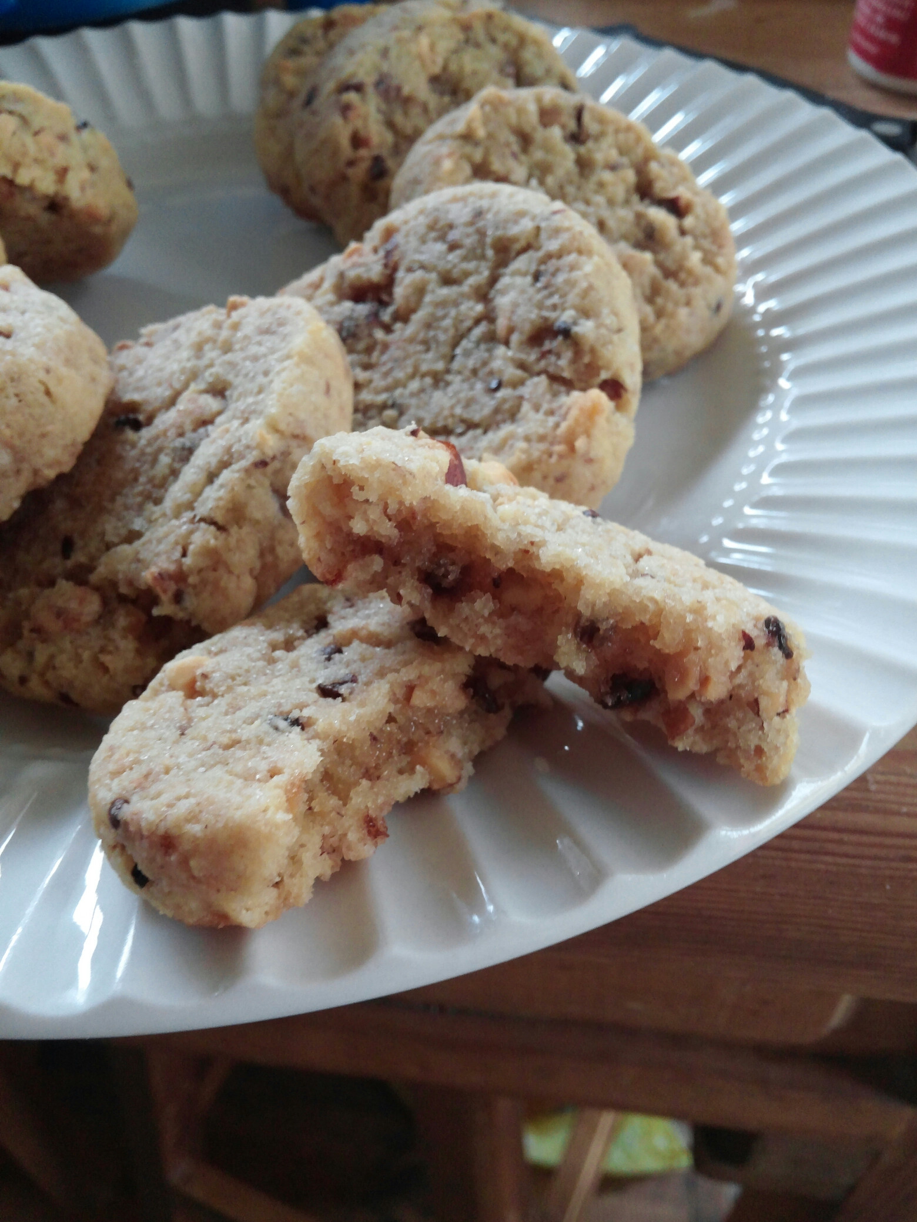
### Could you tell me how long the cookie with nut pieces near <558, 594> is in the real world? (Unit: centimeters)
5

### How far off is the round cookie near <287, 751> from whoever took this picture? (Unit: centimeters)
13

